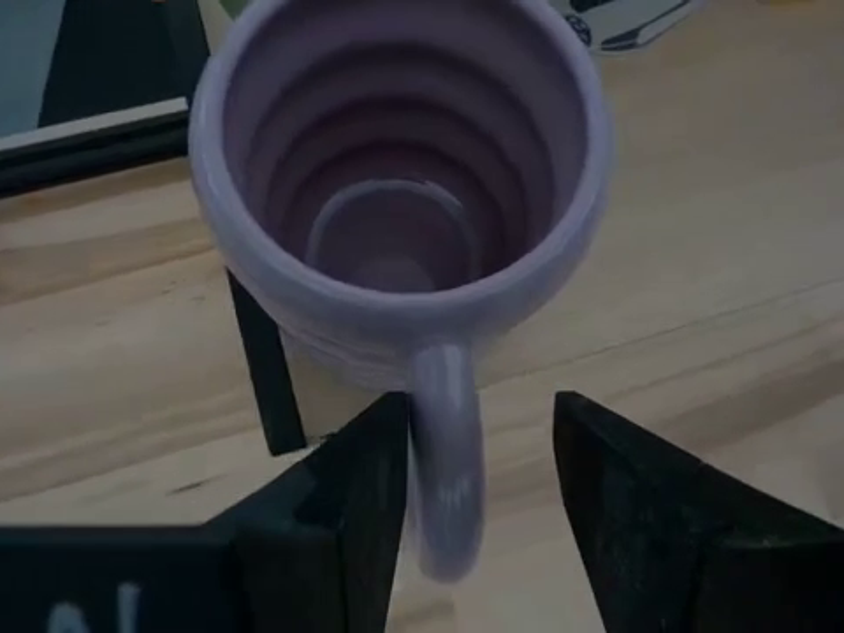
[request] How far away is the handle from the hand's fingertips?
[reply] 0.011m
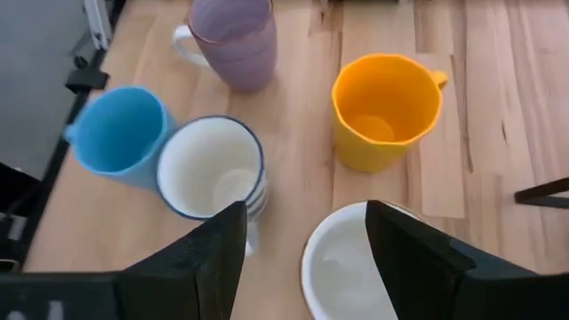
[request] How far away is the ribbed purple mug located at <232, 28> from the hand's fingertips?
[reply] 0.261m
